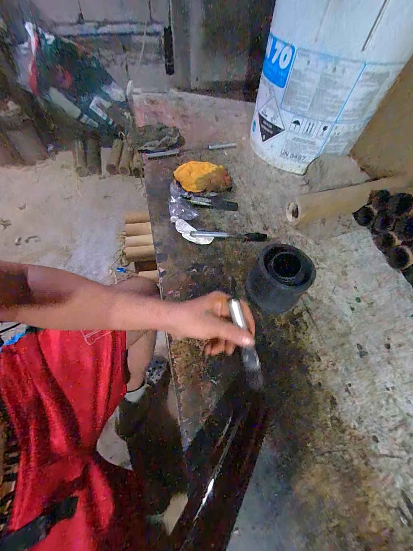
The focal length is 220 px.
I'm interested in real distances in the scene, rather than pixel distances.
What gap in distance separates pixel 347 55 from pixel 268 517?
84.6 centimetres

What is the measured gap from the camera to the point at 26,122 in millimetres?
1356

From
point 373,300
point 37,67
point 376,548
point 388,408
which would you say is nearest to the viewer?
point 376,548

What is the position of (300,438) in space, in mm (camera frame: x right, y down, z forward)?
(143, 248, 335)

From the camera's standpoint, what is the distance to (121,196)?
1.34 metres

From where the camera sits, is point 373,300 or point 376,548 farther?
point 373,300

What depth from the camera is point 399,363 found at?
1.351ft

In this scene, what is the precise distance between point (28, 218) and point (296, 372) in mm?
1530

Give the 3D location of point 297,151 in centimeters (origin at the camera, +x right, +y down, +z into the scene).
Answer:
(27.5, -37.2, 66.3)

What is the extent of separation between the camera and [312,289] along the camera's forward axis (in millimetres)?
481

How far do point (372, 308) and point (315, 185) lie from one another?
0.38 m

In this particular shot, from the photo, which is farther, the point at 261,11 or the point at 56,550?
the point at 261,11

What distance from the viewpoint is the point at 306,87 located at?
21.58 inches

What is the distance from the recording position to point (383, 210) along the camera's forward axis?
1.817ft

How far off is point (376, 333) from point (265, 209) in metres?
0.38

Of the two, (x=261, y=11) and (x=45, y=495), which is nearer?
(x=45, y=495)

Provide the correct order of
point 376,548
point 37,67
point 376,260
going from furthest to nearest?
point 37,67 > point 376,260 > point 376,548

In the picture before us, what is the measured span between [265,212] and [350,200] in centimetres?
24.0

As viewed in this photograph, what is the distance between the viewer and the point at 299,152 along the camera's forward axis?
0.66m

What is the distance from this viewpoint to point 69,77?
4.032 ft

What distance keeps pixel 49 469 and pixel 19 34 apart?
1813 mm

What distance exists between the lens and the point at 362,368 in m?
0.40

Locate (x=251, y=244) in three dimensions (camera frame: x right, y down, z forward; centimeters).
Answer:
(11.0, -7.6, 53.5)
